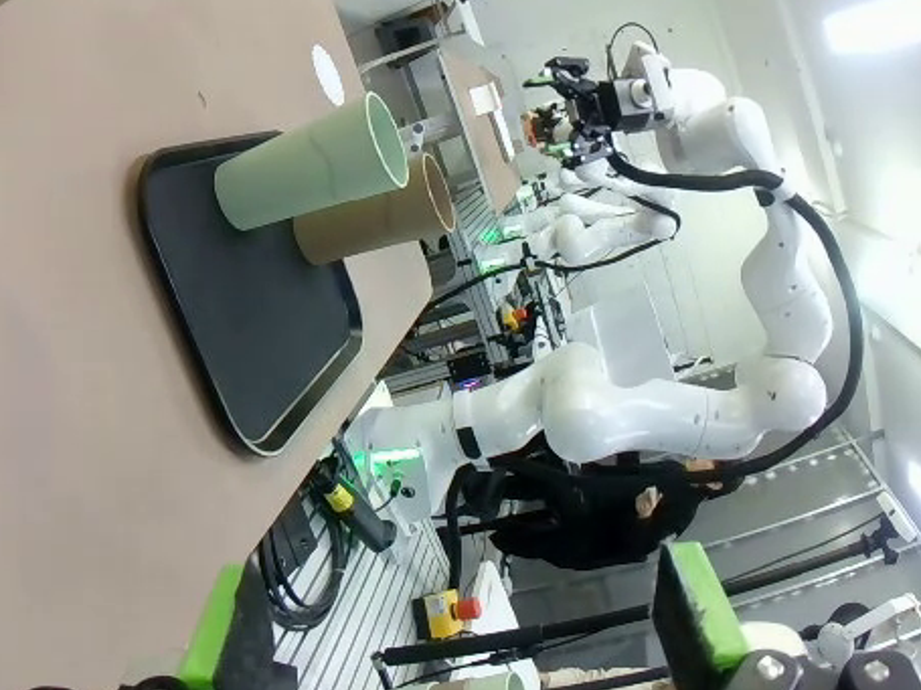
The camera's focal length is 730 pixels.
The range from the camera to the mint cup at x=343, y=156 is 58.2 centimeters.
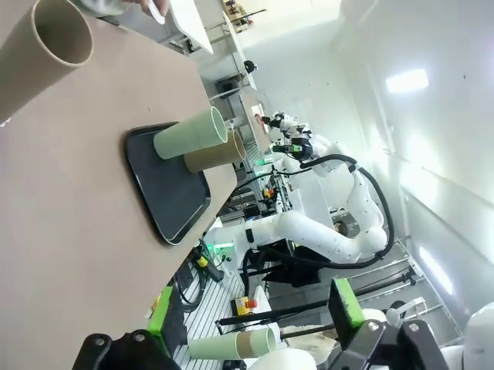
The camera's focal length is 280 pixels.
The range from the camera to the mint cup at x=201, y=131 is 58.2 centimeters.
